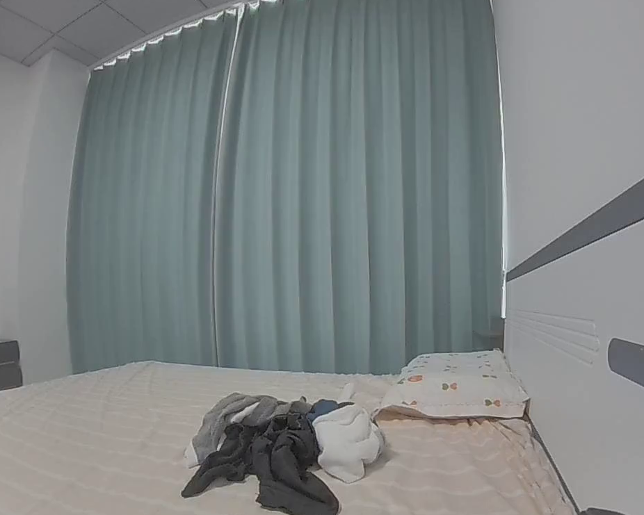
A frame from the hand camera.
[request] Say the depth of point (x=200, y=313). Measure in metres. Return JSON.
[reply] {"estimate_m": 2.33}
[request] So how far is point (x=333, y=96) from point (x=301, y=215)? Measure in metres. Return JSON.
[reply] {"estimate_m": 0.75}
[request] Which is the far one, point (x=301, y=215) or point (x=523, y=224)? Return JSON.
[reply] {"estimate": "point (x=301, y=215)"}
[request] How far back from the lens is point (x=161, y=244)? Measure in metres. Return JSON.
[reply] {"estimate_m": 2.52}
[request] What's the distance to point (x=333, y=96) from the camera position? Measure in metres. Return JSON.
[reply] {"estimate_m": 2.17}
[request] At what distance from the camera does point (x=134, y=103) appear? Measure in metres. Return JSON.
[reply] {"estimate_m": 2.81}
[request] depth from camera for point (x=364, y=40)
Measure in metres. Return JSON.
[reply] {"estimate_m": 2.16}
